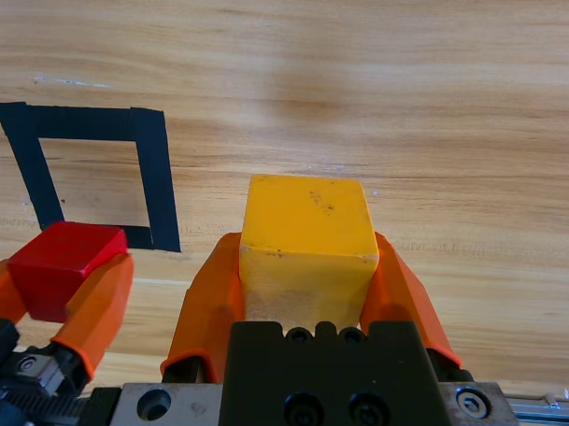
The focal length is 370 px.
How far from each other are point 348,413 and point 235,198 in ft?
0.618

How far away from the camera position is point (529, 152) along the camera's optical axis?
0.705 feet

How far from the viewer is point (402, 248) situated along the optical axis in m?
0.254

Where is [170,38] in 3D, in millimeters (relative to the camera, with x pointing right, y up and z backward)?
(-60, 92, -195)

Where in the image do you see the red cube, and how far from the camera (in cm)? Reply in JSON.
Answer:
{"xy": [64, 264], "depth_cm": 17.5}

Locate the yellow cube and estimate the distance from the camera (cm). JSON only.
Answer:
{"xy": [307, 236], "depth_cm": 11.4}

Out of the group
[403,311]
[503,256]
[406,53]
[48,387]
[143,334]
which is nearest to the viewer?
[403,311]

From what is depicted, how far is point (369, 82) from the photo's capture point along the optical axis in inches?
7.88

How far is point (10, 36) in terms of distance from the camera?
0.650ft

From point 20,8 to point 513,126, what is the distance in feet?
0.900

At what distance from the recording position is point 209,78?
204mm

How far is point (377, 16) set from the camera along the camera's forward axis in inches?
7.26

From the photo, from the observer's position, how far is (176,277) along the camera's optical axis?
279 mm

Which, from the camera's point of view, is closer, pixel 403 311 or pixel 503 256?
pixel 403 311

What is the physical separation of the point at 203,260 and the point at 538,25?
0.792ft

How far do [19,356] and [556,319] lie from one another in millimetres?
344

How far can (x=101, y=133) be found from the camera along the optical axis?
223 mm

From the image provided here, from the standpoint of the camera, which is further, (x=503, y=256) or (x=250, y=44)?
(x=503, y=256)

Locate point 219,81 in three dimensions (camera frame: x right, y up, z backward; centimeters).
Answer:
(-3.6, 7.3, -20.4)
